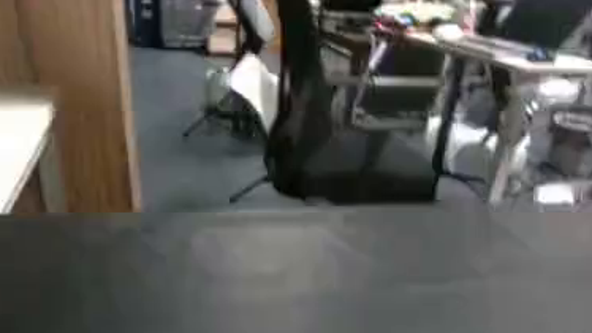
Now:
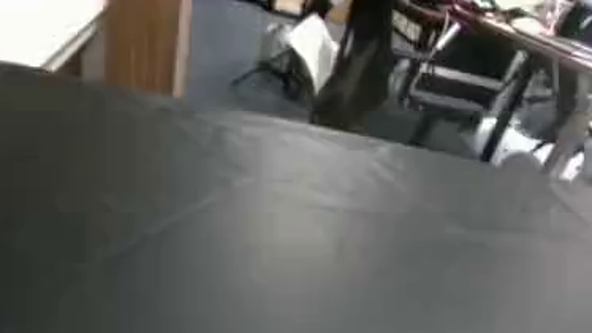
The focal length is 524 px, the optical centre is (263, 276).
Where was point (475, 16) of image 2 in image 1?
[399, 32]
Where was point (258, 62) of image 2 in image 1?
[205, 109]
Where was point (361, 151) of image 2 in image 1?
[315, 225]
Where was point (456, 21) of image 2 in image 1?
[382, 40]
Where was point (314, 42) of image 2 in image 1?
[253, 80]
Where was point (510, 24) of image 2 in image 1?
[432, 34]
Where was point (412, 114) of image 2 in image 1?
[360, 141]
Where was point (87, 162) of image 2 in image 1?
[72, 305]
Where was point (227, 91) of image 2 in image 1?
[180, 142]
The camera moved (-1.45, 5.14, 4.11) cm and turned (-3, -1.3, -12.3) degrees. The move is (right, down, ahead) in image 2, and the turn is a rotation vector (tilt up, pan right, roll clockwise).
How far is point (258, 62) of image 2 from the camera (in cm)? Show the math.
In image 1: (205, 109)
Lens distortion: small
Corrected for the turn = (205, 109) rotated by (3, 1.3, 12.3) degrees = (256, 71)
Disparity in y = 71 - 62 = 9 px, too small to triangulate
Estimated depth: about 369.6 cm
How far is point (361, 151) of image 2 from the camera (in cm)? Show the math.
In image 1: (315, 225)
Lens distortion: small
Corrected for the turn = (315, 225) rotated by (3, 1.3, 12.3) degrees = (340, 211)
Disparity in y = 211 - 151 = 60 px
Pixels from centre = 211 - 276 = -65 px
Depth = (focal length * move down - pixels from centre * move ahead) / disparity = (524 * 5.14 - (-65) * 4.11) / 60 = (2693.36 - (-267.15)) / 60 = 2960.51 / 60 = 49.3 cm
